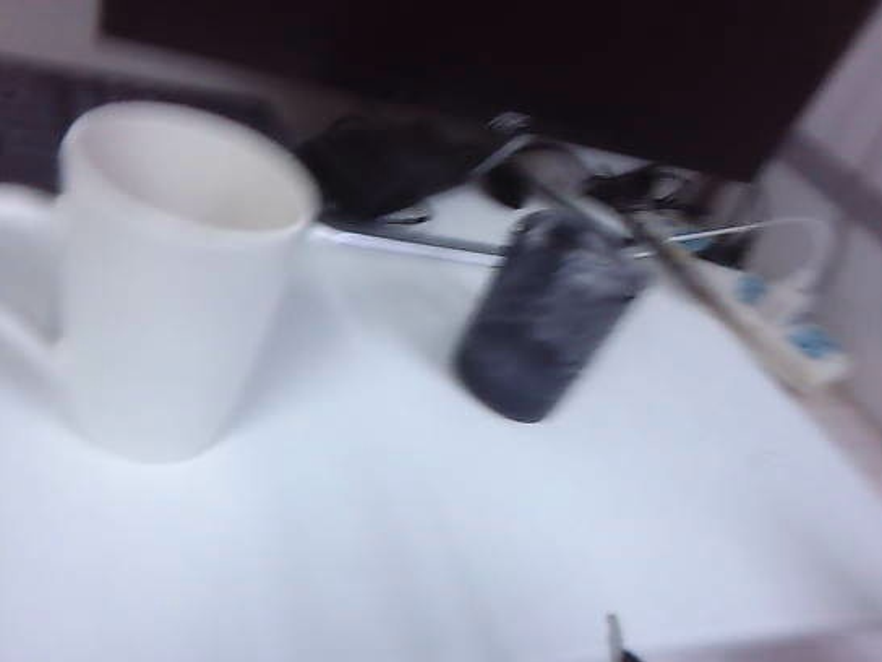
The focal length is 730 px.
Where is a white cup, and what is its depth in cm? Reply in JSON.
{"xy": [177, 275], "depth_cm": 24.3}
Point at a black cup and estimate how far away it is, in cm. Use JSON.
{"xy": [540, 318], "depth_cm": 37.9}
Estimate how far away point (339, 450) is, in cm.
36.0
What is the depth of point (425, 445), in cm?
38.6
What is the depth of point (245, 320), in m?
0.272
